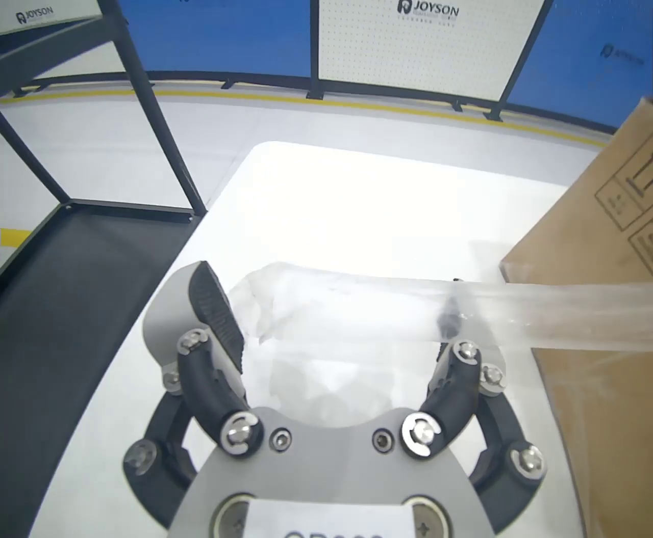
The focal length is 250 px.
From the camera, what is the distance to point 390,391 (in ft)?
0.58

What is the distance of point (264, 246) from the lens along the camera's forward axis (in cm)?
24.8

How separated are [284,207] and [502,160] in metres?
1.86

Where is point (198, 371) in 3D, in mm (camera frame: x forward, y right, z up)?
(67, -38, -29)

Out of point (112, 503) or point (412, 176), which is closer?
point (112, 503)

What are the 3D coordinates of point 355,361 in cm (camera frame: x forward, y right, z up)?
(18.8, 1.8, -7.1)

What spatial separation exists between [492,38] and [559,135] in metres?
0.99

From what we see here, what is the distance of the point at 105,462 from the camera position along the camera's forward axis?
139 mm

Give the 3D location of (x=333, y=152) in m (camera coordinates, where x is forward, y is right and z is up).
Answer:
(0.350, 0.002, 0.170)

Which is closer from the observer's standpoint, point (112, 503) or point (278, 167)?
point (112, 503)

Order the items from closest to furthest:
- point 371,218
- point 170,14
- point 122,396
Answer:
point 122,396 < point 371,218 < point 170,14

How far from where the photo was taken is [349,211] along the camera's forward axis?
0.28m

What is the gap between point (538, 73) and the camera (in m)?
1.65

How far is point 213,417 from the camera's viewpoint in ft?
0.20

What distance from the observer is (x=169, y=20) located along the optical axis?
5.142 feet

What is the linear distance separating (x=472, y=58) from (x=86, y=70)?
3.08 m

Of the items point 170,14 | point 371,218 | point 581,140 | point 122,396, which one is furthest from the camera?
point 581,140

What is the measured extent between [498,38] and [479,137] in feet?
2.23

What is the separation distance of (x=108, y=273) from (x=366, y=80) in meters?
2.16

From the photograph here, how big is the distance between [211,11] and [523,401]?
2522 mm

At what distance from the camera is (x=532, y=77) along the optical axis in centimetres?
169.1

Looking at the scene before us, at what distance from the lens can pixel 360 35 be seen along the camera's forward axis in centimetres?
161.5

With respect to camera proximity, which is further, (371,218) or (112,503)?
(371,218)
